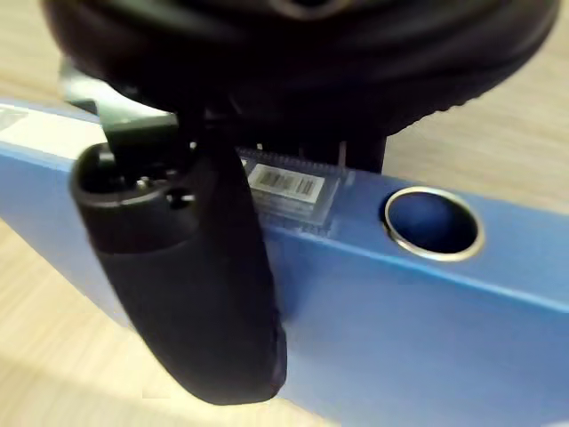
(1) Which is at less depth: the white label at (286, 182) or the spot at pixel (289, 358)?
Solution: The white label at (286, 182).
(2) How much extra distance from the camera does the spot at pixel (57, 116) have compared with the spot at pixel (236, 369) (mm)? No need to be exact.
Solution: 26 millimeters.
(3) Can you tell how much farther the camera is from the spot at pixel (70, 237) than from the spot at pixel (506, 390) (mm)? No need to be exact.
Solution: 37 millimeters.
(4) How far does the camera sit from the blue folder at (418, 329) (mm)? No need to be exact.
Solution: 73 millimeters.
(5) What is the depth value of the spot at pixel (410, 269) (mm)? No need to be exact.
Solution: 59 millimeters.
